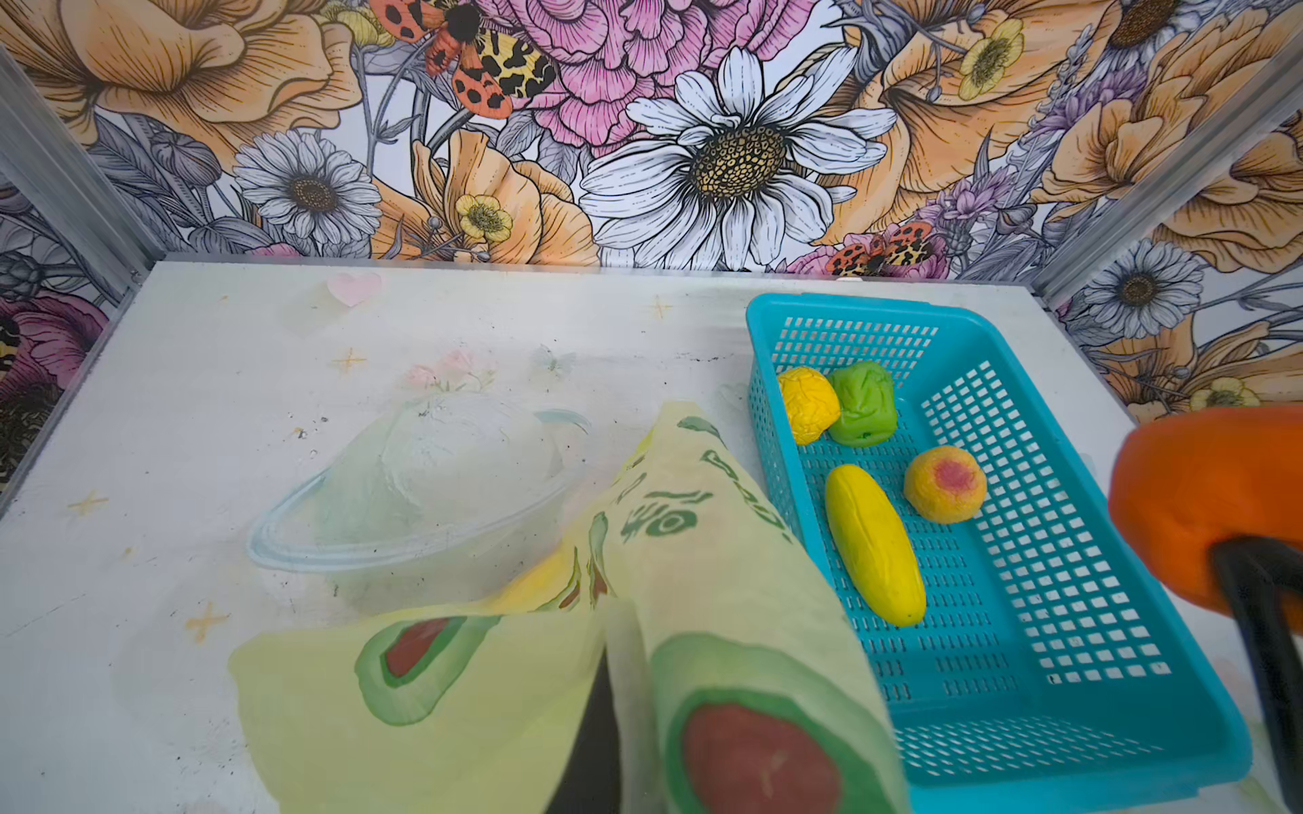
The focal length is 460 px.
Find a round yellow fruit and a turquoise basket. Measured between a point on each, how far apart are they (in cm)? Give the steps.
Round yellow fruit: at (808, 405), depth ≈ 41.7 cm
Turquoise basket: at (845, 311), depth ≈ 44.0 cm
Offset in the image plane ≈ 9.6 cm
Depth offset = 44.0 - 41.7 = 2.3 cm
Distance = √(offset in the image plane² + depth offset²) = √(9.6² + 2.3²) = 9.9 cm
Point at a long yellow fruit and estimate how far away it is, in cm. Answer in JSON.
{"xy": [874, 543], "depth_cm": 37.0}
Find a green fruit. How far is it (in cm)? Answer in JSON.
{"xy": [862, 402], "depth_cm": 43.4}
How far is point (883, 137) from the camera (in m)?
0.502
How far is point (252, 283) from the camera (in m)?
0.474
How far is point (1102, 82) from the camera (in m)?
0.486
